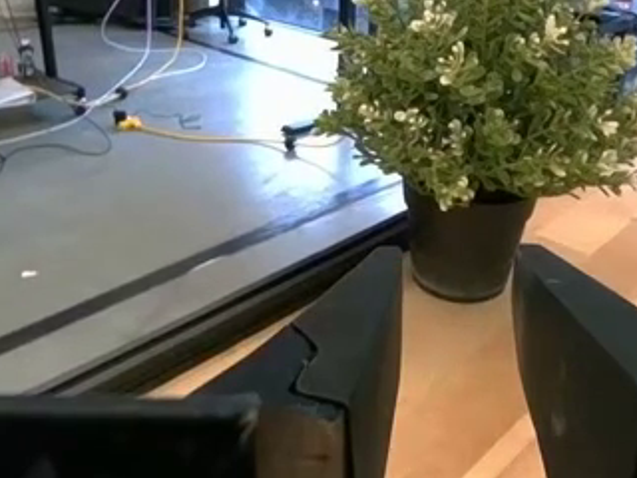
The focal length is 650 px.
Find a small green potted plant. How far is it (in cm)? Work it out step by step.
Pixel: (486, 104)
Edges: (386, 170), (597, 34)
Apparent span = sqrt((597 - 386)^2 + (170 - 34)^2) = 251 px
Actual span: about 13.5 cm
Depth = focal length * actual span / apparent span = 650 * 13.5 / 251 = 35.0 cm
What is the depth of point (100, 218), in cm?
214.9
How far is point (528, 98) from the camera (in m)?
0.331
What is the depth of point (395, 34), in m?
0.334
